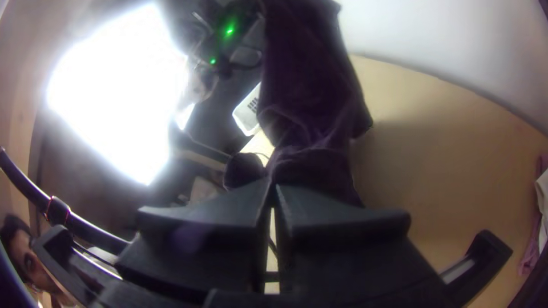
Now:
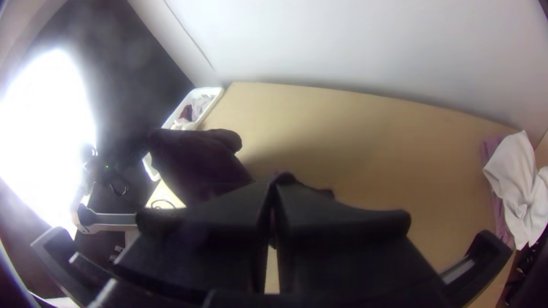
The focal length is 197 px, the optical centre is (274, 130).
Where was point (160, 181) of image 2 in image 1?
[254, 136]
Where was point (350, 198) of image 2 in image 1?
[437, 176]
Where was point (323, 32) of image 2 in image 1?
[426, 20]
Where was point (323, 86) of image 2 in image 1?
[419, 70]
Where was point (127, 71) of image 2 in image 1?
hidden
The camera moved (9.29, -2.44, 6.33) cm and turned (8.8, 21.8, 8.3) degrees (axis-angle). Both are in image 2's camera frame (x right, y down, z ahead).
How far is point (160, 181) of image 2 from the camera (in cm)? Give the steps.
Match in image 1: (254, 136)
Lens distortion: too large to triangulate
Depth ≈ 73.2 cm
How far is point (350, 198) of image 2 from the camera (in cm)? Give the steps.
Match in image 1: (437, 176)
Lens distortion: too large to triangulate
Depth ≈ 40.0 cm
